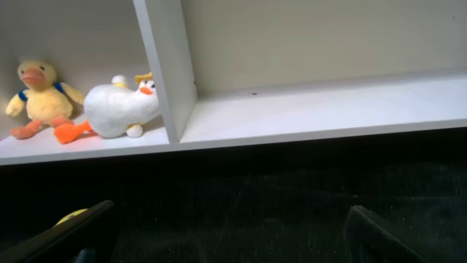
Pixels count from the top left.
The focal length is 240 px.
**Question:** Taking min over x of the image's centre point and the yellow duck @ (49, 107), which would be picked, the object or the centre? Format: JSON
**Answer:** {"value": "the object"}

**Question:** In standard image pixel coordinates, would the check x(the white duck @ (120, 109)) > x(the yellow duck @ (49, 107)) pass? Format: JSON
**Answer:** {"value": "yes"}

